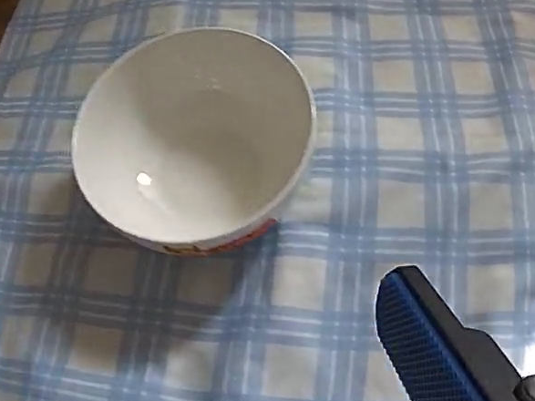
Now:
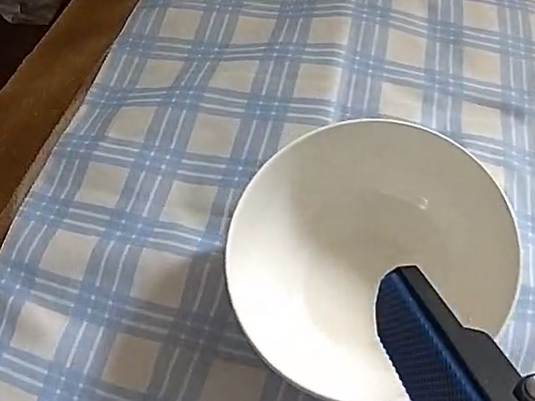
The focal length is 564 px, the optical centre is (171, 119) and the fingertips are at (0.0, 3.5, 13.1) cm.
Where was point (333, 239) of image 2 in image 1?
[177, 136]
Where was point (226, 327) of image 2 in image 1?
[101, 221]
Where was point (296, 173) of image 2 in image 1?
[133, 89]
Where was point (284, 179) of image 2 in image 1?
[124, 95]
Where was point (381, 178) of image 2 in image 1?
[204, 79]
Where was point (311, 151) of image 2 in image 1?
[137, 67]
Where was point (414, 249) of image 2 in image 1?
[245, 132]
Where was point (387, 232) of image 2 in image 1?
[223, 123]
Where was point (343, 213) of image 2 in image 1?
[180, 114]
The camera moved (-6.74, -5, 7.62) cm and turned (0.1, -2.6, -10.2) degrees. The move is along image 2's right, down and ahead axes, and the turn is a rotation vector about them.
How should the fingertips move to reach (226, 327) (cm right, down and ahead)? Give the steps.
Same point in image 1: (101, 221)
Lens distortion: too large to triangulate
Estimated depth ≈ 27.6 cm
Right of the camera ≈ 2.8 cm
Down from the camera ≈ 10.8 cm
From the fingertips = (right, down, depth) - fingertips = (2.8, 10.8, 27.6) - (0.0, 3.5, 13.1) = (2.8, 7.3, 14.5) cm
Between the fingers? no
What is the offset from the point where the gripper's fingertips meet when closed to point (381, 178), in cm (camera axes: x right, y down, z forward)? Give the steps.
Same point in image 1: (204, 79)
Lens distortion: too large to triangulate
Estimated depth ≈ 26.9 cm
Right of the camera ≈ 10.5 cm
Down from the camera ≈ 3.0 cm
From the fingertips = (right, down, depth) - fingertips = (10.5, 3.0, 26.9) - (0.0, 3.5, 13.1) = (10.5, -0.5, 13.8) cm
Between the fingers? no
